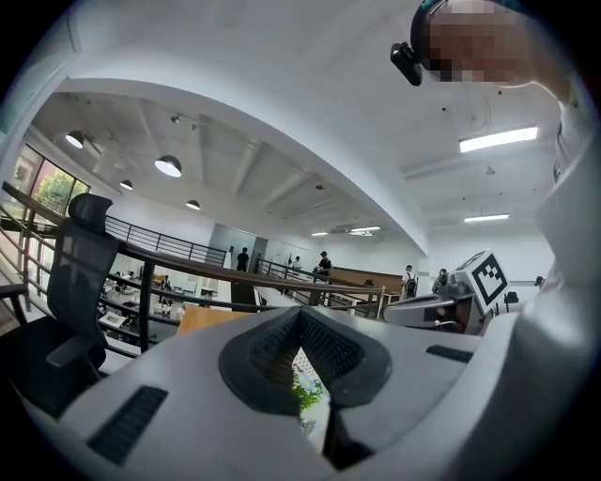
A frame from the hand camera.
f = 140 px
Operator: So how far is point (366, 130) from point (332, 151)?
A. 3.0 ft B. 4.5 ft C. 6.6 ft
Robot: B.
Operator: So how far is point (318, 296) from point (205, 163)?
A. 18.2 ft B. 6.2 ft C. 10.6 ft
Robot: A.
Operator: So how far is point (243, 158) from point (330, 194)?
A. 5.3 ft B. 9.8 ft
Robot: B.
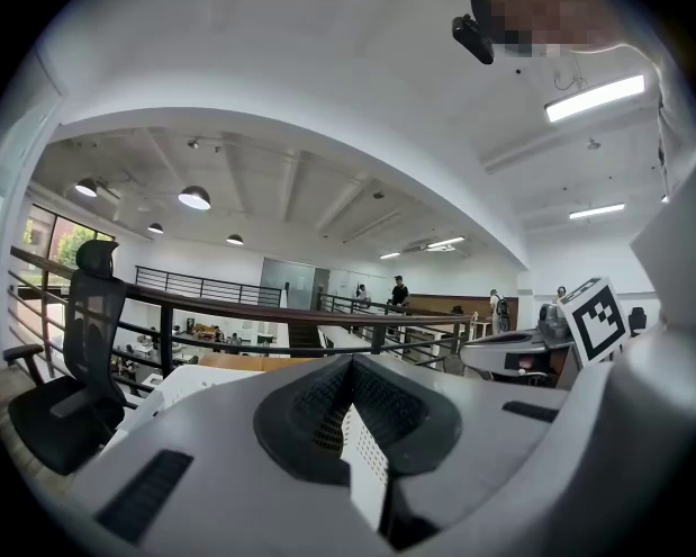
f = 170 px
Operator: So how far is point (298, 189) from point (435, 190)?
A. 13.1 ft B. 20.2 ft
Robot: A.
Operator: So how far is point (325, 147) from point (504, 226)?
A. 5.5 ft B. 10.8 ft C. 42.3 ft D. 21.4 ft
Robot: B.
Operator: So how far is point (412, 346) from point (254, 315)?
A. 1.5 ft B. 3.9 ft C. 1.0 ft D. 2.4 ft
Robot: B.
